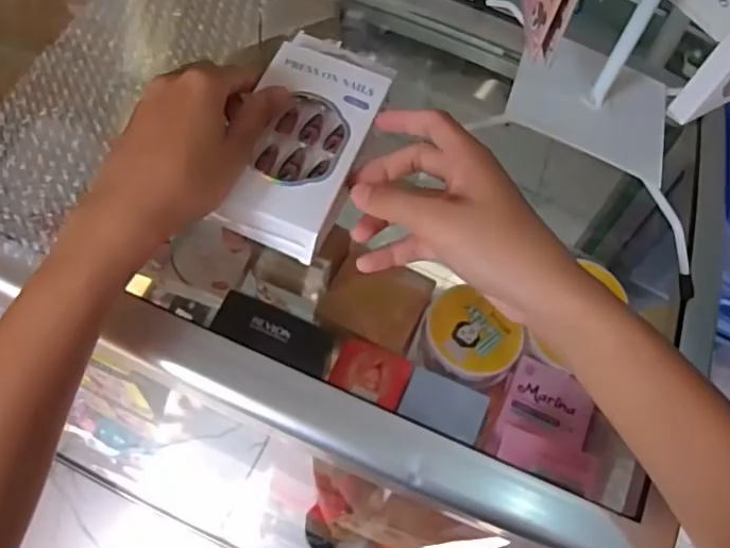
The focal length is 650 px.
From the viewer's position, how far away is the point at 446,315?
1.739 feet

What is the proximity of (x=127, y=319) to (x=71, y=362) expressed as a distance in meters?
0.079

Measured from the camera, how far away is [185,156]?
289 millimetres

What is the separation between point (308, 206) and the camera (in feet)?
1.110

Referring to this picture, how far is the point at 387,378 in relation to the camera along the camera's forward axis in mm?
505

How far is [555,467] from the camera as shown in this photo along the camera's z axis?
0.437 meters

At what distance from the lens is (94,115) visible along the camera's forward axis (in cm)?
38.1

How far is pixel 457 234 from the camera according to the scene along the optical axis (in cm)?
28.7

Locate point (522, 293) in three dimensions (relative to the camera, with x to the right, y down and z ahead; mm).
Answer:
(69, 8, 280)

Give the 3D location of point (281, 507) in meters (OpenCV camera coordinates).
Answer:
(-0.166, 0.474, 1.262)

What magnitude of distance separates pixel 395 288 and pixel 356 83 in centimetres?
22.3

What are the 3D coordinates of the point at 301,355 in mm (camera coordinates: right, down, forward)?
(-50, 63, 506)

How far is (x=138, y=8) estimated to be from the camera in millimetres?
437

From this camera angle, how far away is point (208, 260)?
564 mm
